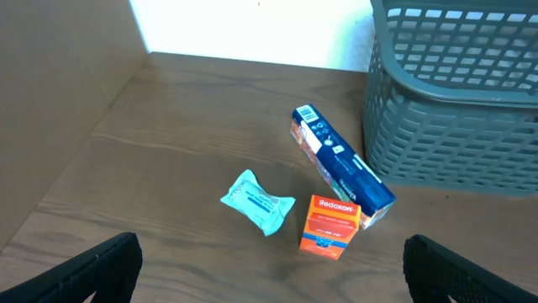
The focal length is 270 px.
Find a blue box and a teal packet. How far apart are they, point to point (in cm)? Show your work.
Blue box: pixel (357, 186), depth ≈ 47.1 cm
Teal packet: pixel (266, 209), depth ≈ 48.6 cm
Difference in the image plane ≈ 16.4 cm
Depth difference = 48.6 − 47.1 = 1.5 cm
Total distance = √(difference in the image plane² + depth difference²) = √(16.4² + 1.5²) = 16.5 cm
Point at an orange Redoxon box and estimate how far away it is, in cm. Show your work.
Position in the image: (333, 219)
Edges: (306, 222), (354, 233)
Apparent size = √((354 − 306)² + (233 − 222)²) = 49 px
Actual size ≈ 6.6 cm
Distance = focal length × actual size ÷ apparent size = 270 × 6.6 ÷ 49 = 36.4 cm
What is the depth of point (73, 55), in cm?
57.6
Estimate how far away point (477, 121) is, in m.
0.35
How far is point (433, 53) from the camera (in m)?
0.56
